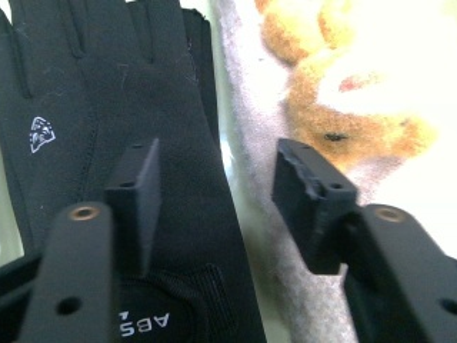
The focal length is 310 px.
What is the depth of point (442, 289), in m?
0.05
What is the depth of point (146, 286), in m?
0.10
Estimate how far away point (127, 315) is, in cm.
9.9
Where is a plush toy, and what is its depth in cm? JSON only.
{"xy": [362, 117], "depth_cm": 8.6}
